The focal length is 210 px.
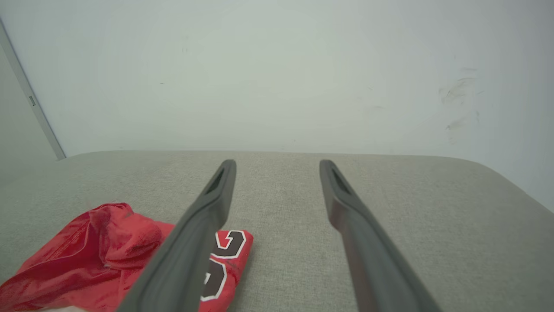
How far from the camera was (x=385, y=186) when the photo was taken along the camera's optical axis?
1.132 feet

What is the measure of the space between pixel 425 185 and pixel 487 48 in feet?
1.319

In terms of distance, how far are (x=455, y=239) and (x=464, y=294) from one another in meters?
0.073

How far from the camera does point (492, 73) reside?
481mm

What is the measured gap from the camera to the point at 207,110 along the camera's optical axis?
2.230 feet

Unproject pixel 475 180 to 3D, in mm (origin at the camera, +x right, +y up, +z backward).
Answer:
(351, -50, -357)

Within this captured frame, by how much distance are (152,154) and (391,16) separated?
67.9 cm

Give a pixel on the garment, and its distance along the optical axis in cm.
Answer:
[100,264], 21.5 cm

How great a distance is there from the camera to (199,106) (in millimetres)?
681

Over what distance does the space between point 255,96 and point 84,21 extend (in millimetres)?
606

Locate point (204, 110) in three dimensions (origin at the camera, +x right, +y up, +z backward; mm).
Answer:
(-228, 136, -682)

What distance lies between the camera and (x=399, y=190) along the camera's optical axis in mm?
335

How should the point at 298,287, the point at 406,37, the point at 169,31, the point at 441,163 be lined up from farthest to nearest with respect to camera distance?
the point at 169,31, the point at 406,37, the point at 441,163, the point at 298,287

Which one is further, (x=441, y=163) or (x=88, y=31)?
(x=88, y=31)

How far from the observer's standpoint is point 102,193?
1.234 ft

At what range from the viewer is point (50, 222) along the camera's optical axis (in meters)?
0.314

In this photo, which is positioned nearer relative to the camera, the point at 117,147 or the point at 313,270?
the point at 313,270

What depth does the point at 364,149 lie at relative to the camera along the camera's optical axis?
0.626m
